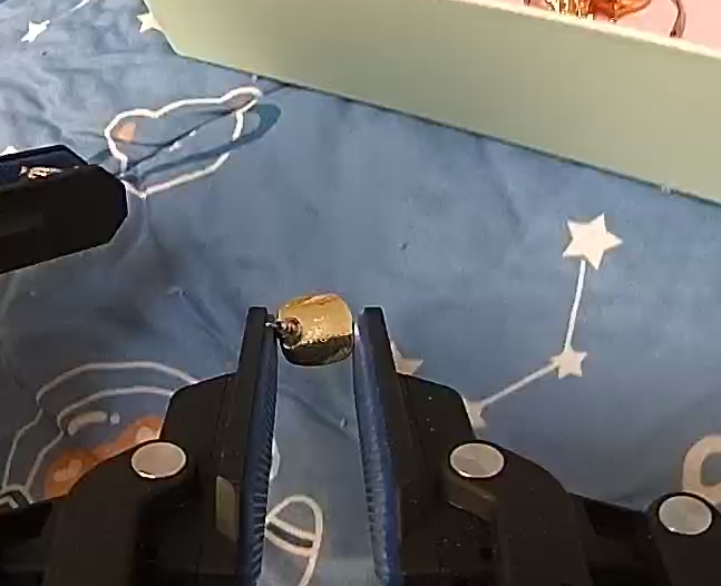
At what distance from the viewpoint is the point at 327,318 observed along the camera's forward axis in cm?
12.7

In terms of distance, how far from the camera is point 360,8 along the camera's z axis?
155 millimetres

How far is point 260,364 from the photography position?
10.6 centimetres

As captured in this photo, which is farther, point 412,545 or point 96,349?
point 96,349

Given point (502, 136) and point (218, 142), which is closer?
point (502, 136)

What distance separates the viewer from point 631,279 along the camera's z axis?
150 mm

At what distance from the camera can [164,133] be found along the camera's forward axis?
0.20m

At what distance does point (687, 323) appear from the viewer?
5.58 inches

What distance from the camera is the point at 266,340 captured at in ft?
0.38

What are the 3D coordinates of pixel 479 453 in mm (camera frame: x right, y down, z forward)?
(15, 21, 87)

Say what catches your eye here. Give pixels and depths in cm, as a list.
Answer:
- gold bead [319,326]: 12.6 cm

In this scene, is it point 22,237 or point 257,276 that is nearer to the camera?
point 22,237

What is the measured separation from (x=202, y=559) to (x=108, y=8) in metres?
0.23

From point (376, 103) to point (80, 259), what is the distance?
98mm

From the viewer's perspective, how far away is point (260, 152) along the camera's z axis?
19.3 cm

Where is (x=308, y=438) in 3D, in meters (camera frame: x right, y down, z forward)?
(-0.011, 0.033, 0.152)

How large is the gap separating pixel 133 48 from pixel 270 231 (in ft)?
0.34

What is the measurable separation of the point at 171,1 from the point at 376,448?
0.16 m
